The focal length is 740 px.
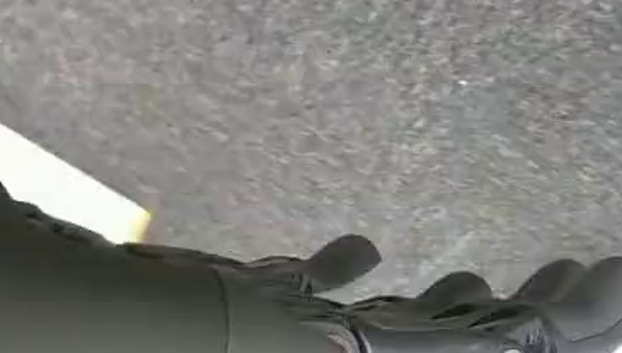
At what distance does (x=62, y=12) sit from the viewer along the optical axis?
935 millimetres

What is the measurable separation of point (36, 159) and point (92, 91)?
0.657ft

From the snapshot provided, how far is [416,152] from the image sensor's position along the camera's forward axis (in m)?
0.915

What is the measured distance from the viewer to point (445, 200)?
954mm

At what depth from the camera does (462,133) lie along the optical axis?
867mm

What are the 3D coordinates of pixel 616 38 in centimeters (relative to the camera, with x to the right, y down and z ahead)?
(31.0, -14.1, 70.6)

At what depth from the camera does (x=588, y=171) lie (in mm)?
839

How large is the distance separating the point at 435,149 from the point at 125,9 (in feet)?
1.317

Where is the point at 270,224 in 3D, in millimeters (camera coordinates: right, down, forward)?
(-54, 68, 1101)

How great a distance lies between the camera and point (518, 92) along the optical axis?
79.8 centimetres

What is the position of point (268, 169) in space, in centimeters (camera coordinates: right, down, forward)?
(-5.3, -1.0, 102.7)

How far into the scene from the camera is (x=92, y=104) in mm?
1042

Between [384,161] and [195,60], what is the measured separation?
26.3 centimetres

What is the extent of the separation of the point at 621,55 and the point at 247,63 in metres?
0.439

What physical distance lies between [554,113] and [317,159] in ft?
1.061

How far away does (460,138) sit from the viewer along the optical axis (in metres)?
0.874

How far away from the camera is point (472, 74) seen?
2.644 feet
